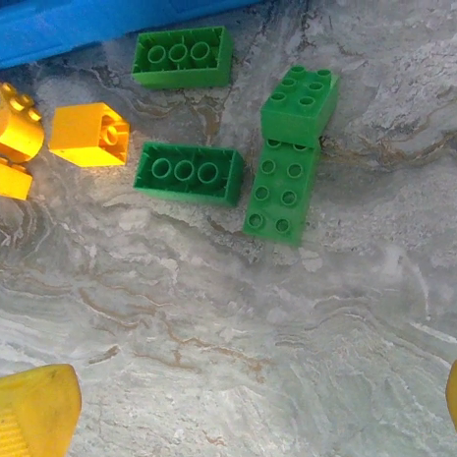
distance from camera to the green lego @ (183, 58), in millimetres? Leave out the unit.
250
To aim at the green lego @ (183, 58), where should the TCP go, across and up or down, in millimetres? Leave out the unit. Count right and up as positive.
-50, +71
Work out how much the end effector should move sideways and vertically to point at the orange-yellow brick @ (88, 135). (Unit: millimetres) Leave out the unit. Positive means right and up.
-111, +26
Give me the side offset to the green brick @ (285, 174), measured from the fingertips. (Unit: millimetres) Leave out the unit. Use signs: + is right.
+14
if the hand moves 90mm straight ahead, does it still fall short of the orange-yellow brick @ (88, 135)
Yes
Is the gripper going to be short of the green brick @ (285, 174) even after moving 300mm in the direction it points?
No
